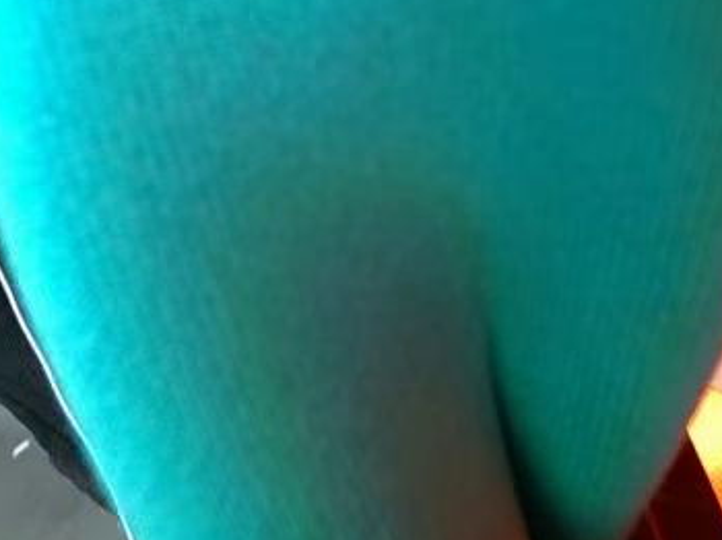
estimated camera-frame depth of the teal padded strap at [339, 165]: 1.9 inches
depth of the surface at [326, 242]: 1.9 inches
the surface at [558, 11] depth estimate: 1.8 inches
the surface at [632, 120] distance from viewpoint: 1.9 inches
